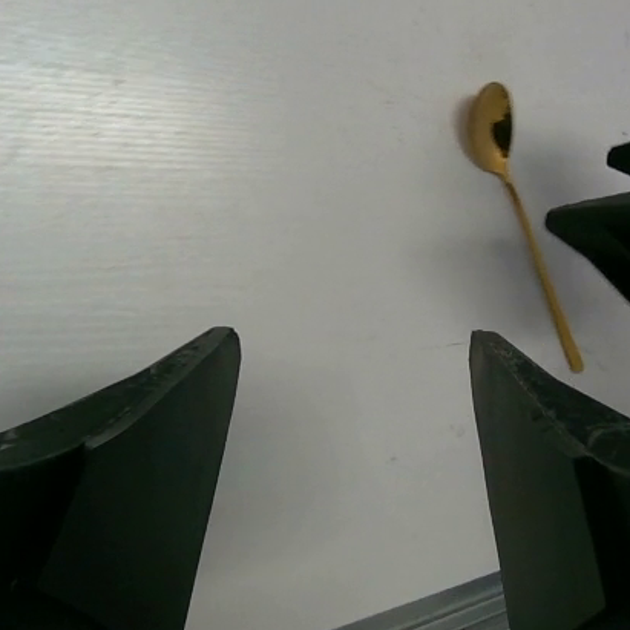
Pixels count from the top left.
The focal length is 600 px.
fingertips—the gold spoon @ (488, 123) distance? Looks like 0.243m.
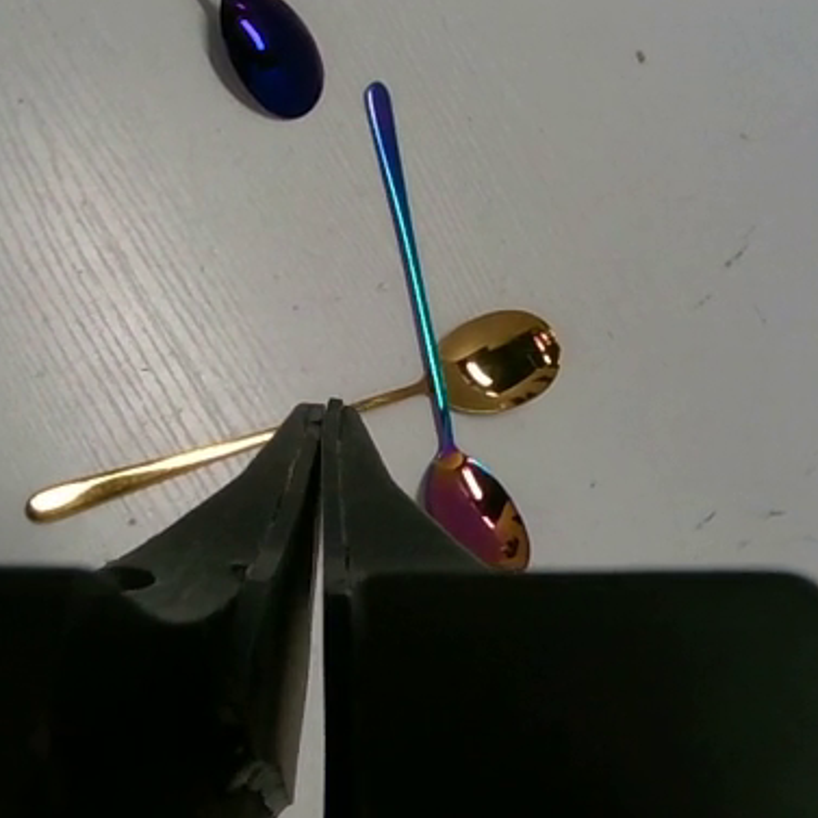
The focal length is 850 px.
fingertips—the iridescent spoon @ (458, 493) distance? Looks like 0.182m.
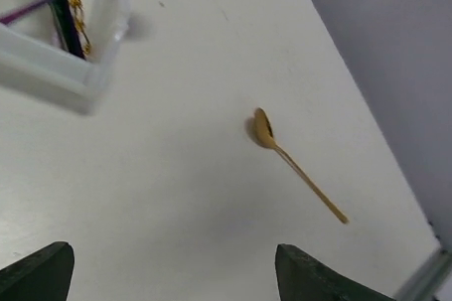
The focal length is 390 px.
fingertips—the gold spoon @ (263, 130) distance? Looks like 0.379m.
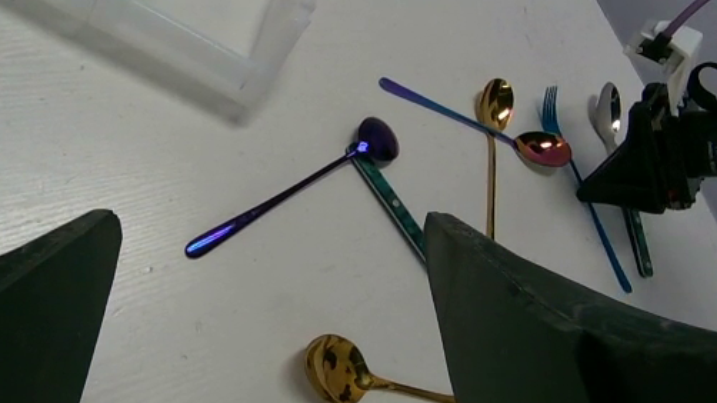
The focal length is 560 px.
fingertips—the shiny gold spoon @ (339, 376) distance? Looks like 0.229m.
